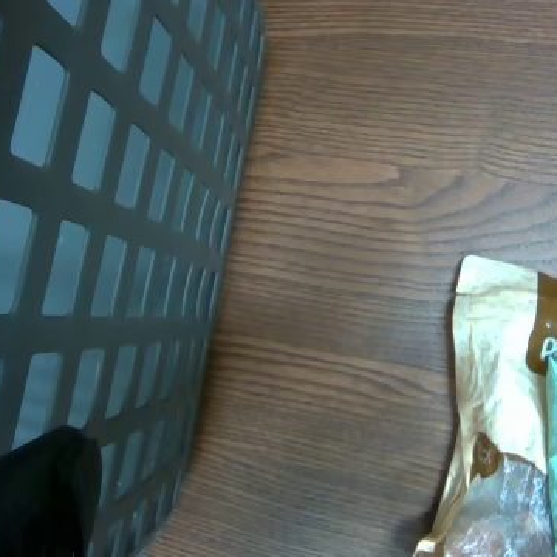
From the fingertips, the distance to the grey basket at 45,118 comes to 10.2 centimeters.
